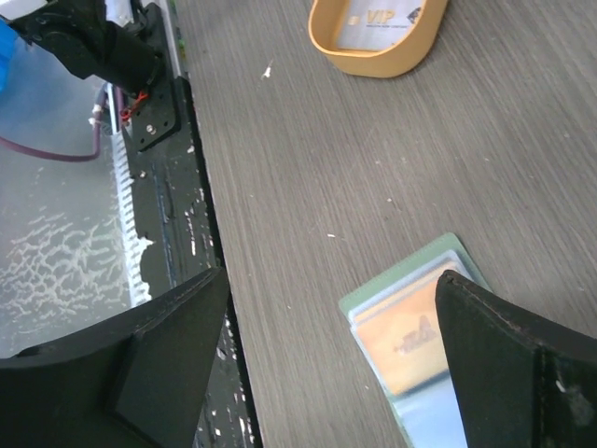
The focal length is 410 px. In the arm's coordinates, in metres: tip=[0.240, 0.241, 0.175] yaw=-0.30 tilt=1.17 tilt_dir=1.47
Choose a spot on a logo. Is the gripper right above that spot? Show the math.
Logo: at (419, 336)
Going straight down, the gripper lands at: (423, 302)
Offset right in the picture ≈ -0.005 m
Offset up in the picture ≈ -0.021 m
Picture right, in the arm's axes = (cos(yaw), sin(yaw)) = (cos(-0.30), sin(-0.30)) = (0.955, -0.296)
Picture up, in the arm's axes = (-sin(yaw), cos(yaw)) = (0.296, 0.955)
Move = offset right · picture right + offset up · picture up = -0.005 · (0.955, -0.296) + (-0.021) · (0.296, 0.955) = (-0.011, -0.019) m
New position = tip + move = (0.240, 0.241) + (-0.011, -0.019) = (0.229, 0.222) m
Length of the move = √((-0.011)² + (-0.019)²) = 0.022 m
Lined up (within 0.02 m)? 0.022 ≥ 0.02, so no
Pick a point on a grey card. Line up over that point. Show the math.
Grey card: at (378, 19)
Going straight down, the gripper lands at: (423, 302)
Offset right in the picture ≈ -0.026 m
Offset up in the picture ≈ 0.245 m
Picture right, in the arm's axes = (cos(yaw), sin(yaw)) = (cos(-0.30), sin(-0.30)) = (0.955, -0.296)
Picture up, in the arm's axes = (-sin(yaw), cos(yaw)) = (0.296, 0.955)
Move = offset right · picture right + offset up · picture up = -0.026 · (0.955, -0.296) + 0.245 · (0.296, 0.955) = (0.048, 0.242) m
New position = tip + move = (0.240, 0.241) + (0.048, 0.242) = (0.288, 0.483) m
Length of the move = √(0.048² + 0.242²) = 0.247 m
Lined up already (within 0.02 m)? 0.247 ≥ 0.02, so no
